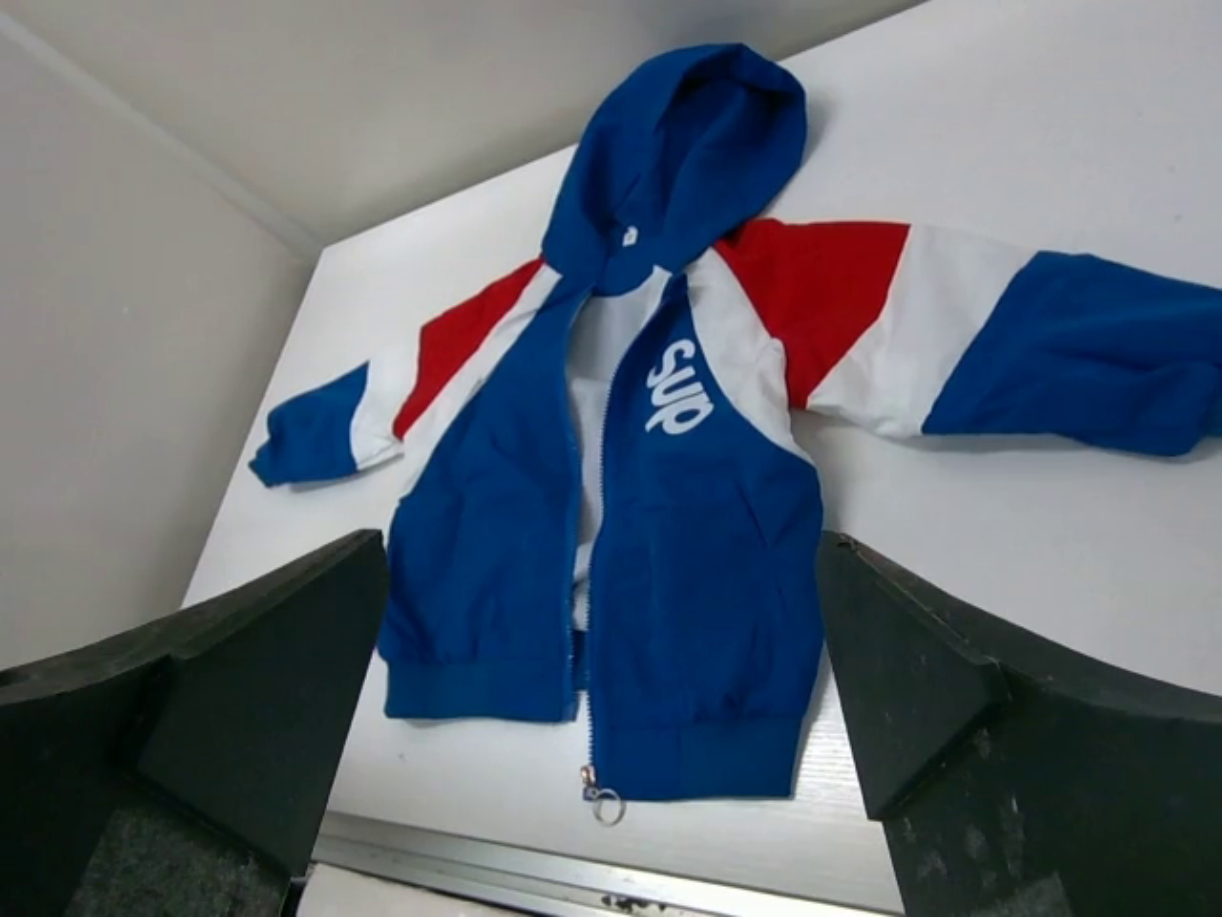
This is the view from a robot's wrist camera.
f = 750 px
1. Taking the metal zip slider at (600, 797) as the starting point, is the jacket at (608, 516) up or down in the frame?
up
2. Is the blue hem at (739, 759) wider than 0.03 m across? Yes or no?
Yes.
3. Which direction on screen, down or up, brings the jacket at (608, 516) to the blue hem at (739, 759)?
down
